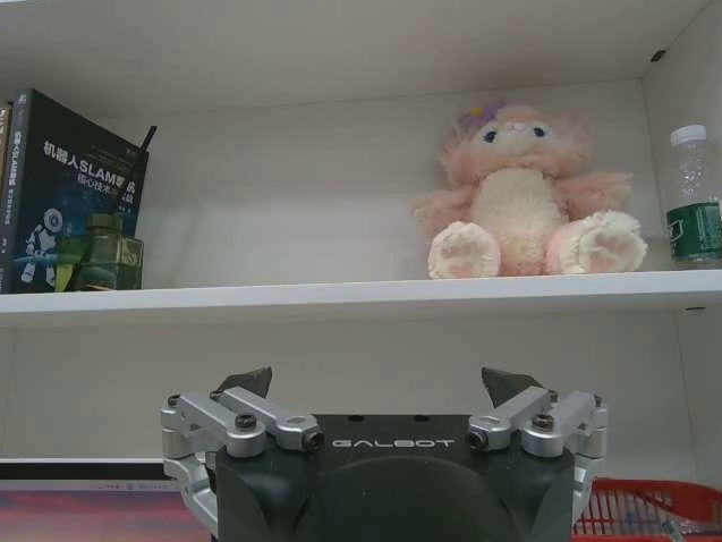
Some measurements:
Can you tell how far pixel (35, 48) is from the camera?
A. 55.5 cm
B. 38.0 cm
A
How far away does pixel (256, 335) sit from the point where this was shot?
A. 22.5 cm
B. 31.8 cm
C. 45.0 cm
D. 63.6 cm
D
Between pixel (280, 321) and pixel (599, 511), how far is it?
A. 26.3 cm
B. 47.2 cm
B
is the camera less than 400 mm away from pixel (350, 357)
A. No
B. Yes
A
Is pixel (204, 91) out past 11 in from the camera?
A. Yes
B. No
A
